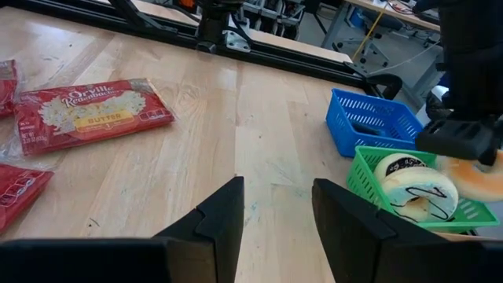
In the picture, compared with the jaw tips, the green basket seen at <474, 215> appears lower.
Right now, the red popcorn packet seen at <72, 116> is 0.286 m from the gripper tips.
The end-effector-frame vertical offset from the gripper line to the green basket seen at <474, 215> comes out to 0.142 m down.
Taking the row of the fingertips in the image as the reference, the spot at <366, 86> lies above it.
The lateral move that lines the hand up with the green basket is 0.268 m right.
